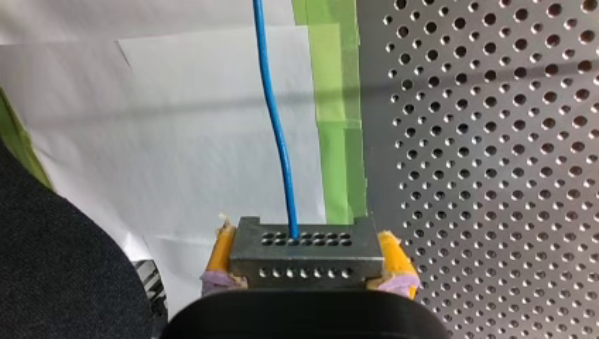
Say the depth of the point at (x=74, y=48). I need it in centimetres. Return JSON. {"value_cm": 43.6}
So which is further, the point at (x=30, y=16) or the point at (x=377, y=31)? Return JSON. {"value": "point at (x=30, y=16)"}
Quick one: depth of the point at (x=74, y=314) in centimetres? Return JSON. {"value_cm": 50.0}
